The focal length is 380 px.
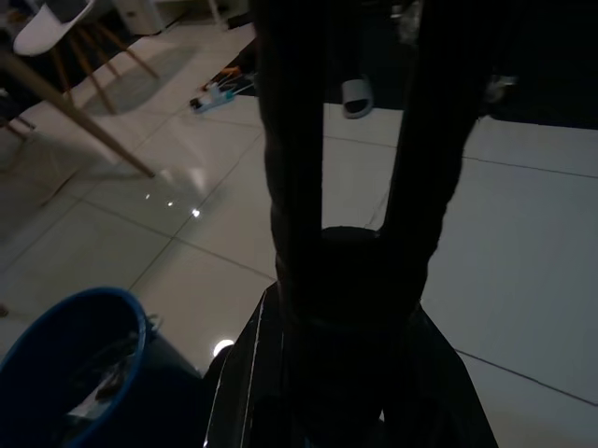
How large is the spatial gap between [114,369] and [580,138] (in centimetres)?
119.9

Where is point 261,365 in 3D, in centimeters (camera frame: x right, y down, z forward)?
(-0.7, 2.6, 6.7)

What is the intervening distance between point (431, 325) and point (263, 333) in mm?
35

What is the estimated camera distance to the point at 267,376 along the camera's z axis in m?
0.065

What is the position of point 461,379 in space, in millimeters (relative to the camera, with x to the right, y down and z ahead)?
(29, 28, 67)

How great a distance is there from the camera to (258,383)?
6.4cm

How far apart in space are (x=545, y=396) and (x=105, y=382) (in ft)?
2.614

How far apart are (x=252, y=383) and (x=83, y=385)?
2.789 ft

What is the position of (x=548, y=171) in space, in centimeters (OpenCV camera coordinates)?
(61.0, -12.6, 91.5)

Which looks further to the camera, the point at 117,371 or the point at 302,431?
the point at 117,371

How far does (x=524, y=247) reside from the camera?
2.727ft

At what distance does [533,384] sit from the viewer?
0.669 m

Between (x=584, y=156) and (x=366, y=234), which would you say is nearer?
(x=366, y=234)

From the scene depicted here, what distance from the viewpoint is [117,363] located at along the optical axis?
28.55 inches

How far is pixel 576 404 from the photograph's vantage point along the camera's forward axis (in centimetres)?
63.4

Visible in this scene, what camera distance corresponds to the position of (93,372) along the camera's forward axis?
75.2 centimetres

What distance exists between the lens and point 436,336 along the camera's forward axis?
7.5 cm

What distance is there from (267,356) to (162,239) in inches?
44.46

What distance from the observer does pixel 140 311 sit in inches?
24.99

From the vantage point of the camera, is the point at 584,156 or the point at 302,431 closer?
the point at 302,431

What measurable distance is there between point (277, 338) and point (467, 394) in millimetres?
35
